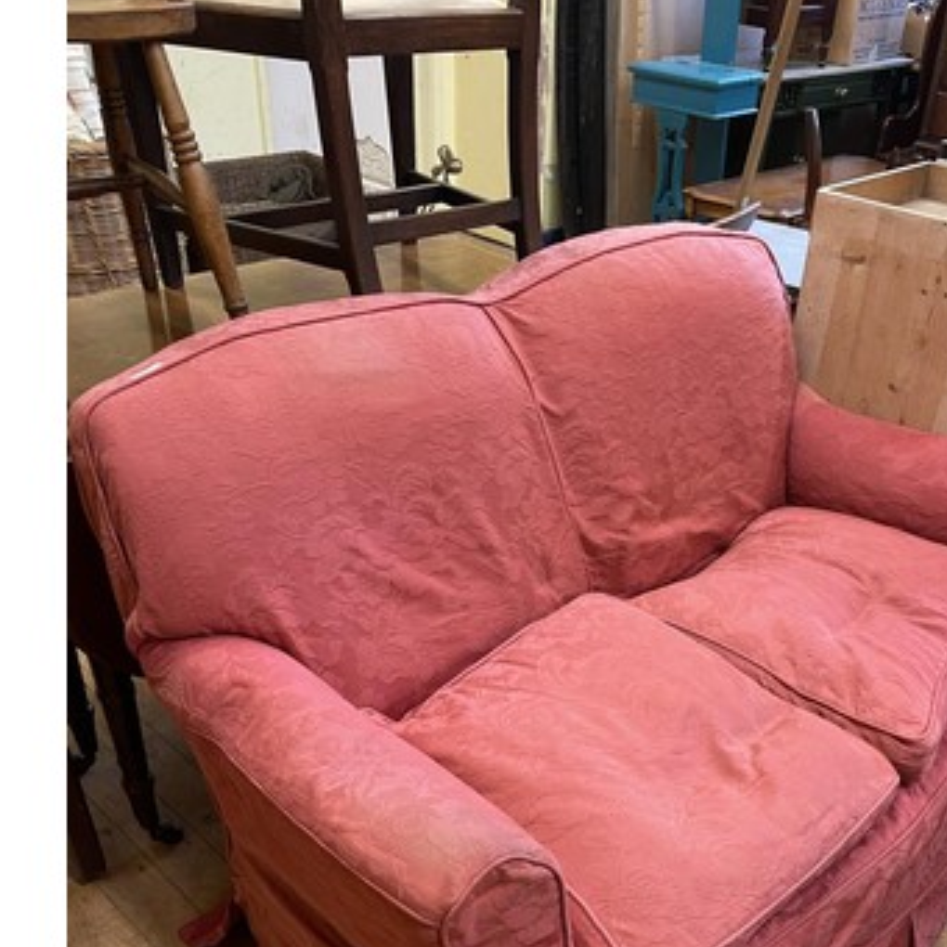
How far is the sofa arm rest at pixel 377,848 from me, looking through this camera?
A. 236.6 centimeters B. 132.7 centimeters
B.

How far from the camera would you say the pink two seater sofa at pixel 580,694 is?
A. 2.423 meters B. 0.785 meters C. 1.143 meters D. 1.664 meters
D.

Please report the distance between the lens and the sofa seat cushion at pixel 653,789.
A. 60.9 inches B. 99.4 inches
A.

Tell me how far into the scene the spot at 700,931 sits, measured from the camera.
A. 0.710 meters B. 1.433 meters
B.

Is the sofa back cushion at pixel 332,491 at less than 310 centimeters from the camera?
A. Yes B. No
A.

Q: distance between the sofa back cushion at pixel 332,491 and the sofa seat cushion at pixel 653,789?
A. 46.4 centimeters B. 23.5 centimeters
A.

